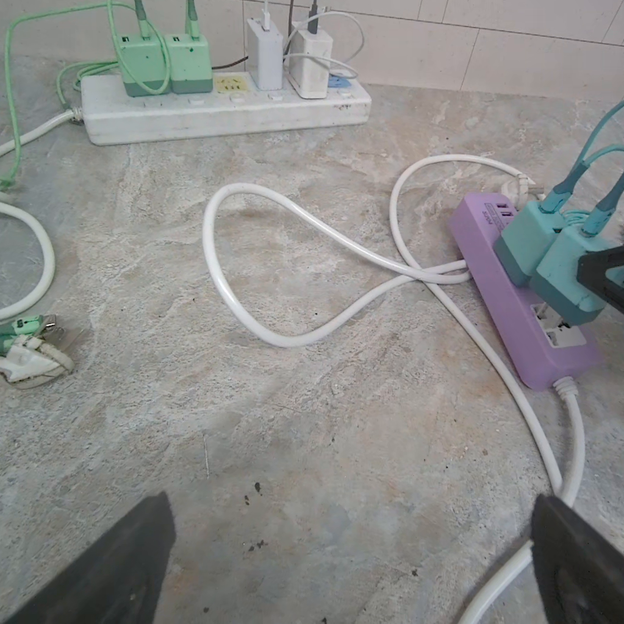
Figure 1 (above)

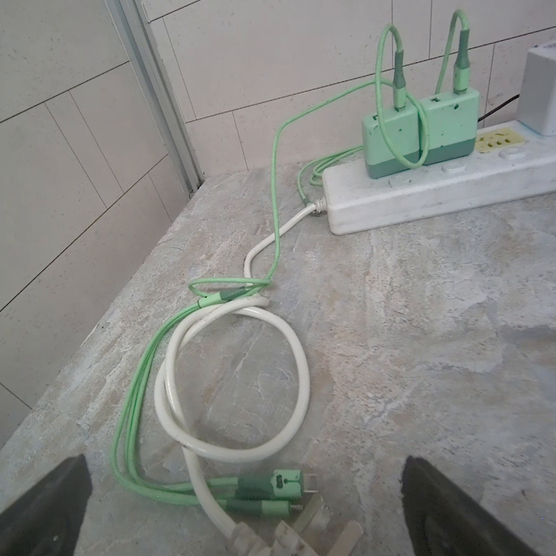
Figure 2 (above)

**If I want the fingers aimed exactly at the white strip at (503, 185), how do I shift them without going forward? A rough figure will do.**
21 cm to the right, 4 cm up

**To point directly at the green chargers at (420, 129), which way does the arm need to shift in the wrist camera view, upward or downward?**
Up

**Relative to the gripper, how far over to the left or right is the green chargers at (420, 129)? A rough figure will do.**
15 cm to the right

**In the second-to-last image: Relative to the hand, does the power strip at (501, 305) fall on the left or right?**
Right

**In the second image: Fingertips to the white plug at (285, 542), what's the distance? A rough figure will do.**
6 cm

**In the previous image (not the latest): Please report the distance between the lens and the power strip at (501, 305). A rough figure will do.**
31 cm

